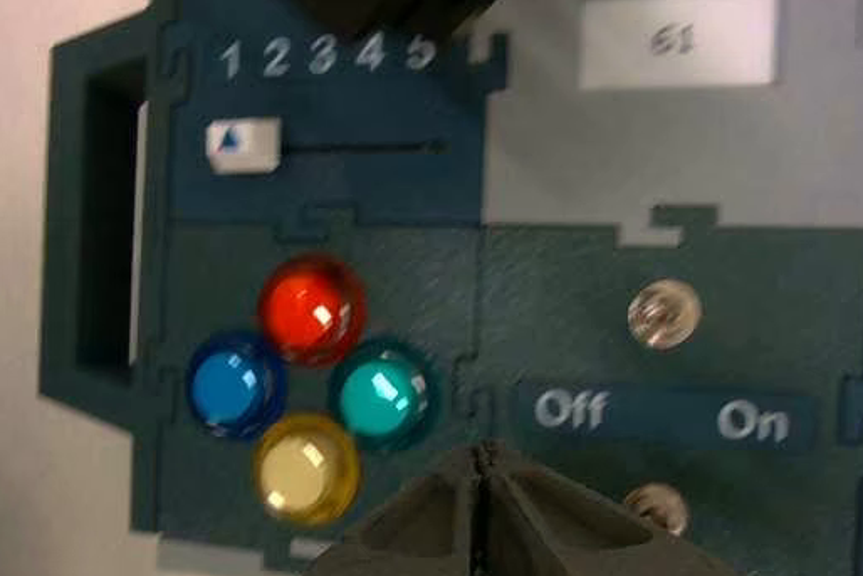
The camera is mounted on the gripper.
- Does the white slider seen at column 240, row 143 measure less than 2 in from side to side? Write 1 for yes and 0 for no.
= 1
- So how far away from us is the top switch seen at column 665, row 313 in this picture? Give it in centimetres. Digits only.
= 18.9
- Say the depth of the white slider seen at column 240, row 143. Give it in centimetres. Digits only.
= 20.4
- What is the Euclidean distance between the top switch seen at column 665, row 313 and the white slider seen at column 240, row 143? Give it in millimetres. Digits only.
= 127
